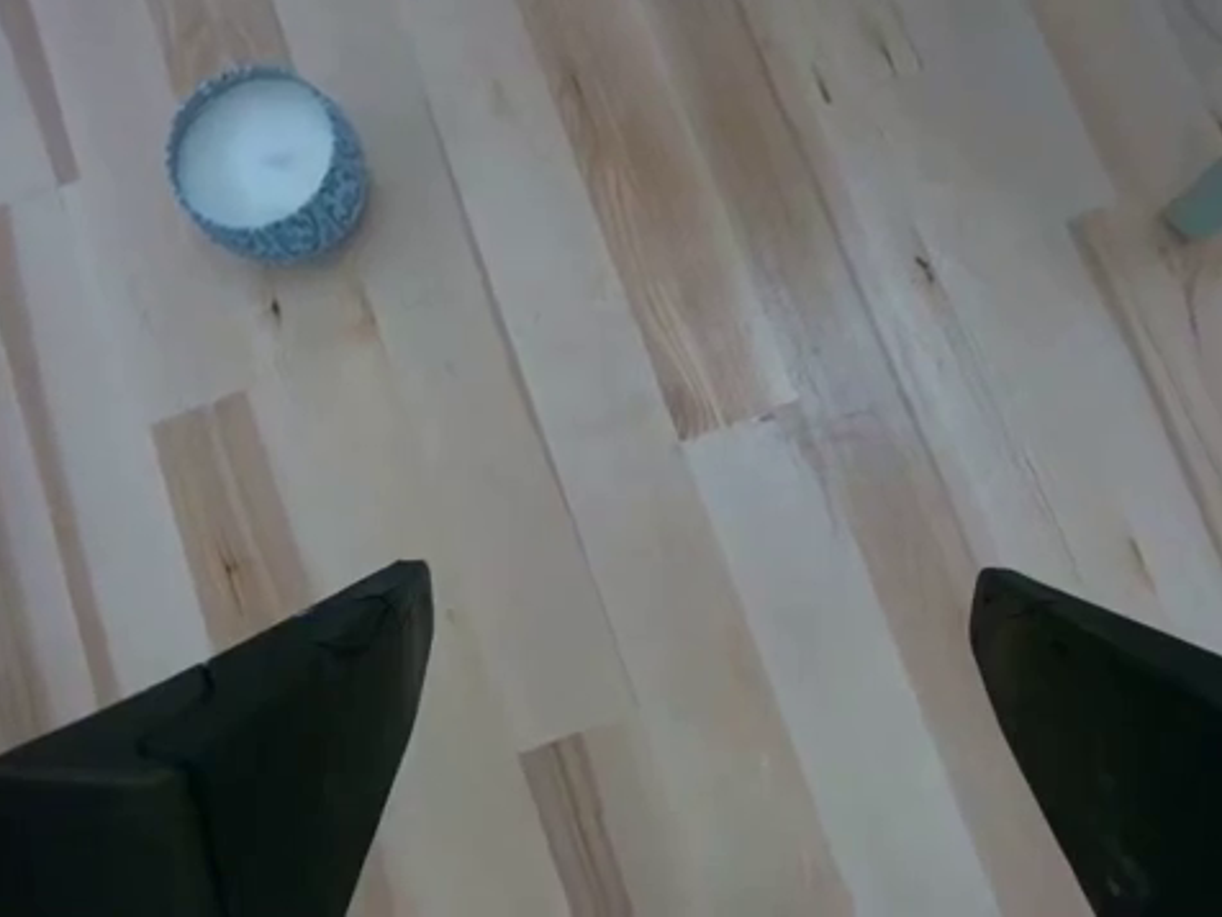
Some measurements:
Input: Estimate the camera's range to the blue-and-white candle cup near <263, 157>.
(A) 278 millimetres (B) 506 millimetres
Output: (A)
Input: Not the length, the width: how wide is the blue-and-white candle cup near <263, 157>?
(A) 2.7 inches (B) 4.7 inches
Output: (A)
